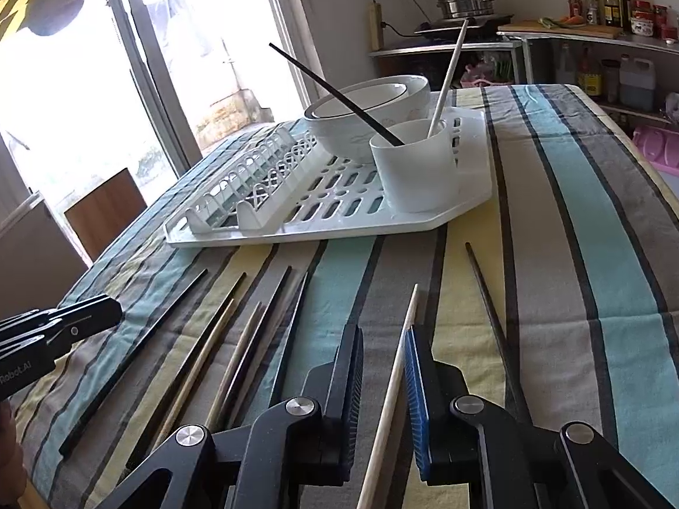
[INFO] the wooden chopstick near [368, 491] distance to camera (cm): 14
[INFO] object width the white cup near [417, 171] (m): 0.06
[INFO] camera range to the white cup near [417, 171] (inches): 11
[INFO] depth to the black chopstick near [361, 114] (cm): 31
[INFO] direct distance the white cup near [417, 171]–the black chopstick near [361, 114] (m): 0.08
